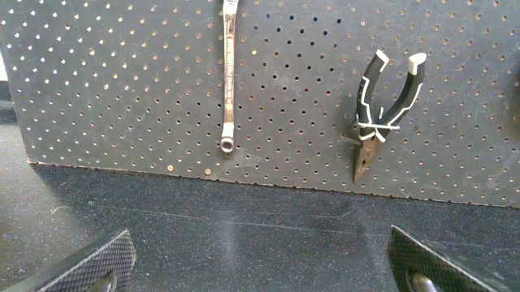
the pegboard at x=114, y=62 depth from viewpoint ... 32 centimetres.
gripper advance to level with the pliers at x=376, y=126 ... 20 centimetres.
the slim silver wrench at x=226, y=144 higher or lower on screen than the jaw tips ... Higher.
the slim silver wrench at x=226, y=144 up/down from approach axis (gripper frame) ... Down: 8 centimetres.
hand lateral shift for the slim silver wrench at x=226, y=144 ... Left: 5 centimetres.
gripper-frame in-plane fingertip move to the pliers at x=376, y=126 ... Right: 12 centimetres, down: 3 centimetres.
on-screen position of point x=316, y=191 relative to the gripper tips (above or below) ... Above.
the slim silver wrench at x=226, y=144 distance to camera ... 34 centimetres.
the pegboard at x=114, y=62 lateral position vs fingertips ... Left: 19 centimetres.
